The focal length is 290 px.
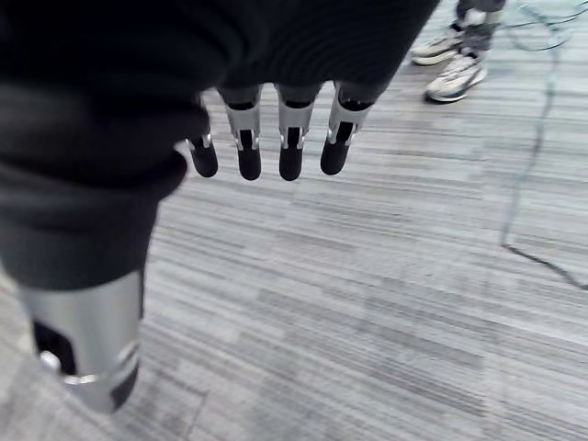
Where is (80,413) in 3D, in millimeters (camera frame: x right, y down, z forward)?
(-397, 339, 550)

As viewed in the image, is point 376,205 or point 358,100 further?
point 376,205

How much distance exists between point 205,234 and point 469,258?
0.57m

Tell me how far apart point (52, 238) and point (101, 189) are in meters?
0.02

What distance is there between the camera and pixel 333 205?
678mm

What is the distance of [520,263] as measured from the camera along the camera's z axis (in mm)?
519

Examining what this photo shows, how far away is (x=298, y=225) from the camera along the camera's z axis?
0.66 meters

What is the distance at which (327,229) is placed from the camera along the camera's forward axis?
2.105 feet

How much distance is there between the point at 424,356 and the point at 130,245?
506mm

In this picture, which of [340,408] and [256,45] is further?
[340,408]

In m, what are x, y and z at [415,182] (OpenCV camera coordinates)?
(0.301, -0.129, 0.678)

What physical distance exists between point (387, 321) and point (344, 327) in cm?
7.6

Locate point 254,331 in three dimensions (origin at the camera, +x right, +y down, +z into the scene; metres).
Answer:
(-0.062, 0.181, 0.551)

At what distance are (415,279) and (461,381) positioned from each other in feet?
0.57

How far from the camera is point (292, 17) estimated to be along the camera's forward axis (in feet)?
0.20

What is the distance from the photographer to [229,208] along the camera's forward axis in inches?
28.96

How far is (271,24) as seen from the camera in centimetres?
6.1

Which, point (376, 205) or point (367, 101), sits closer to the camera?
point (367, 101)

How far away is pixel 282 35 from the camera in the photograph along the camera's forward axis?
6.5 cm

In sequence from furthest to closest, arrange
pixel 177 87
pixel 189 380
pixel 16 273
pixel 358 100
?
pixel 189 380, pixel 358 100, pixel 16 273, pixel 177 87

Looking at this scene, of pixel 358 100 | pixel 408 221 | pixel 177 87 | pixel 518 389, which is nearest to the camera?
pixel 177 87

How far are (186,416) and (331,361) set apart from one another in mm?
269

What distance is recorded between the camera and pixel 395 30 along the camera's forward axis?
2.73 inches
